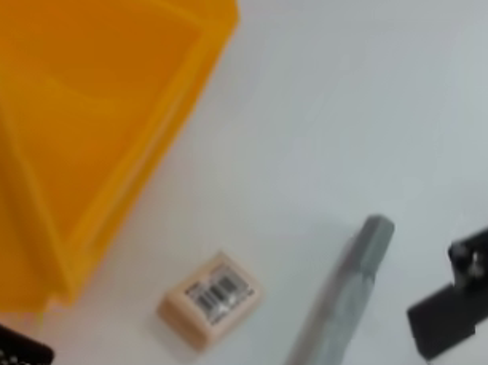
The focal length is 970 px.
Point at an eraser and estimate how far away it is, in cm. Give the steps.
Location: (220, 292)
Endpoints: (189, 276), (233, 328)
Apparent size = sqrt((233 - 189)^2 + (328 - 276)^2) = 68 px
Physical size ≈ 2.4 cm
Depth = focal length * physical size / apparent size = 970 * 2.4 / 68 = 34.2 cm
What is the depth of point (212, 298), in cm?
33.6
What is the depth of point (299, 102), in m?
0.427
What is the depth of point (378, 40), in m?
0.469
